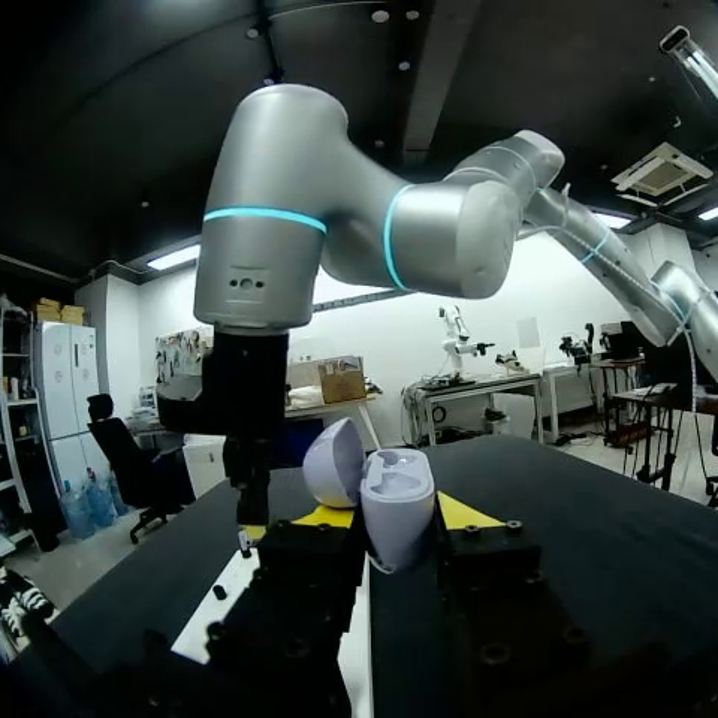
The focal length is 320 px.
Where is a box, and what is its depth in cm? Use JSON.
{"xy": [340, 373], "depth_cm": 247.1}
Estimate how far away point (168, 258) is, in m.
2.511
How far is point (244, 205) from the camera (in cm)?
16.0
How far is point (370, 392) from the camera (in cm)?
286.2
